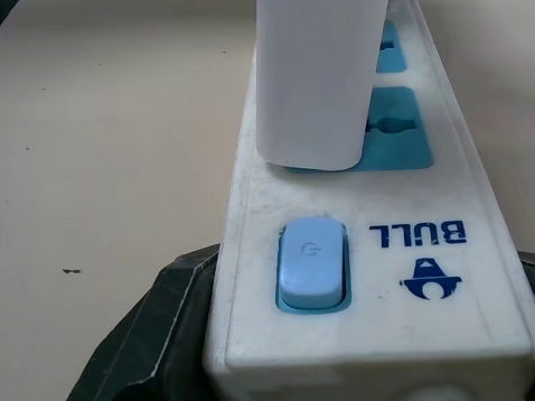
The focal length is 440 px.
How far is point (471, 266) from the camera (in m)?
0.075
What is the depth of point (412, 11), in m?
0.147
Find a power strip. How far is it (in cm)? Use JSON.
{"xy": [440, 330], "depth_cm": 6.8}
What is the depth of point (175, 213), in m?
0.129
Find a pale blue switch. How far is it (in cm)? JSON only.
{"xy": [311, 271], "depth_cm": 7.3}
